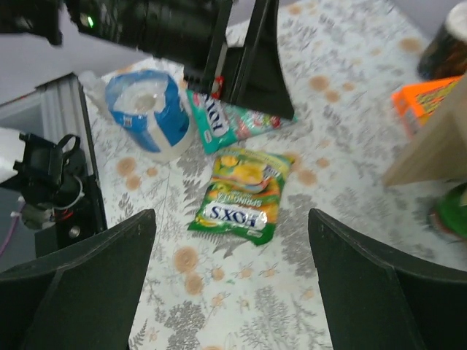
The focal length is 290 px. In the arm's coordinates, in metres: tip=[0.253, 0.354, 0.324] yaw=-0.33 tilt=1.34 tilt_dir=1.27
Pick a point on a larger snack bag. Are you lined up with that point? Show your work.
Larger snack bag: pixel (242, 198)
Going straight down, the gripper lands at: (261, 283)
Gap right in the picture: about -0.024 m
Gap up in the picture: about 0.123 m
Picture right, in the arm's axes = (cos(yaw), sin(yaw)) = (cos(-0.33), sin(-0.33)) = (0.946, -0.324)
Picture up, in the arm's axes = (-sin(yaw), cos(yaw)) = (0.324, 0.946)
Move = gap right * picture right + gap up * picture up = -0.024 * (0.946, -0.324) + 0.123 * (0.324, 0.946) = (0.017, 0.124) m
Goal = tip + move = (0.253, 0.354) + (0.017, 0.124) = (0.270, 0.478) m
Length of the move = sqrt(0.017^2 + 0.124^2) = 0.125 m
Lined up (within 0.02 m)? 0.125 >= 0.02, so no
